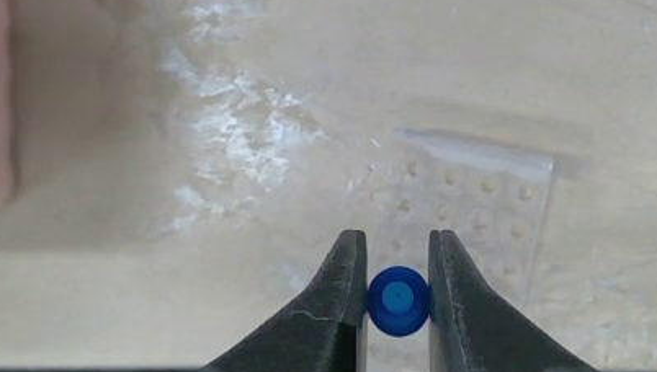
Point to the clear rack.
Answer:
[471,204]

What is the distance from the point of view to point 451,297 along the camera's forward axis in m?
0.10

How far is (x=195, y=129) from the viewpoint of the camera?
395mm

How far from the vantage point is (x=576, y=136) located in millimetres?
340

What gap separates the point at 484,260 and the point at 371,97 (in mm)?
102

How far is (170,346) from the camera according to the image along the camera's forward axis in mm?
397

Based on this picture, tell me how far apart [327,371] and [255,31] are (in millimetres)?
327

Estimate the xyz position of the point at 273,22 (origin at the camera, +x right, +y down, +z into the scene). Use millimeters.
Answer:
(-28, -88, 384)

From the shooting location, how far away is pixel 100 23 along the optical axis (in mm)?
411

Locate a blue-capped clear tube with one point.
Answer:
[397,301]

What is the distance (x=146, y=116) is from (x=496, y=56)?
0.632 feet

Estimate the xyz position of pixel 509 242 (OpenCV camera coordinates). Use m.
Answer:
(0.091, 0.028, 0.347)

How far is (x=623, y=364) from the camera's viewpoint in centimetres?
33.3

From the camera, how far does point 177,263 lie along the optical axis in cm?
39.6

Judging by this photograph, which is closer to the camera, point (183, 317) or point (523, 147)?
point (523, 147)

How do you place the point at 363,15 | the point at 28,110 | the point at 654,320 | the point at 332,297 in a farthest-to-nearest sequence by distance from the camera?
the point at 28,110 → the point at 363,15 → the point at 654,320 → the point at 332,297

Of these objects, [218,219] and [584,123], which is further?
[218,219]

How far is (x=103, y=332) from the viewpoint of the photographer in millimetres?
407

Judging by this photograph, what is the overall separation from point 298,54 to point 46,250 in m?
0.18
